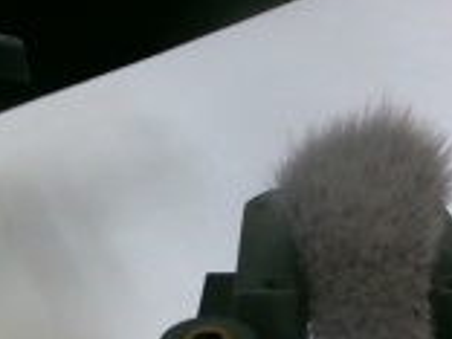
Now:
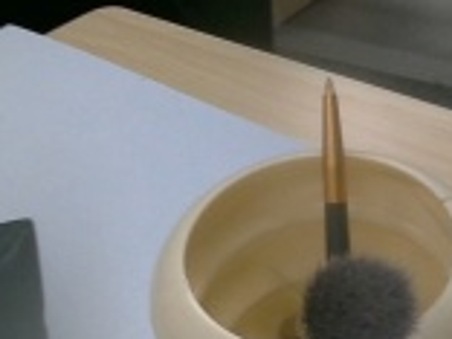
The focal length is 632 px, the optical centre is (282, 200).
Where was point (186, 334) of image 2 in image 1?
out of view
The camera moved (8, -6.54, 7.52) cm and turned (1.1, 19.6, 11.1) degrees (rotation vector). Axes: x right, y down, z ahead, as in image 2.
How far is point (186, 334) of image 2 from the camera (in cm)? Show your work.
Match in image 1: out of view, so can't triangulate
Depth ≈ 16.8 cm
